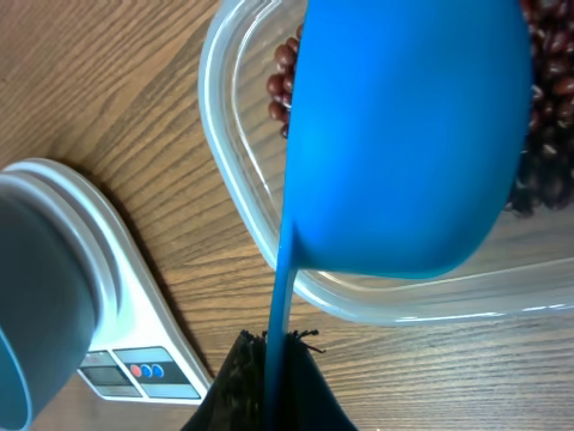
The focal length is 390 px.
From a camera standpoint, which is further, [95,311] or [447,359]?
[95,311]

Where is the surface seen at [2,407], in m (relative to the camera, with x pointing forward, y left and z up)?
(0.268, 0.200, -0.135)

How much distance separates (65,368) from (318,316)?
0.159m

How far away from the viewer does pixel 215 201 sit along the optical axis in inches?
9.23

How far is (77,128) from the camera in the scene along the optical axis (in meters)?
0.264

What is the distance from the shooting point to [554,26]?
11.4 centimetres

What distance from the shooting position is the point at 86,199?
25.6 cm

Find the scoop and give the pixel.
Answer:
[409, 132]

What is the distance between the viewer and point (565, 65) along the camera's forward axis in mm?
117

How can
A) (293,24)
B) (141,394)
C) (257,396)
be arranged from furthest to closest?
(141,394)
(293,24)
(257,396)

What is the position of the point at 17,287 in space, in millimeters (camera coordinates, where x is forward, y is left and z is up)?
(202, 143, -38)

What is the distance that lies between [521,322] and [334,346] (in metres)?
0.102

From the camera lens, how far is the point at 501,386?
19.8 centimetres

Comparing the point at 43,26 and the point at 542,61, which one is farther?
the point at 43,26

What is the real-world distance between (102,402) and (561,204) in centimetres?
44.8

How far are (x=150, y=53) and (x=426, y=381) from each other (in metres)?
0.239

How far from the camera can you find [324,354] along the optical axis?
24.2 cm

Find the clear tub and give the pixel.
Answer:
(403, 304)

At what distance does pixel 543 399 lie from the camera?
0.627ft
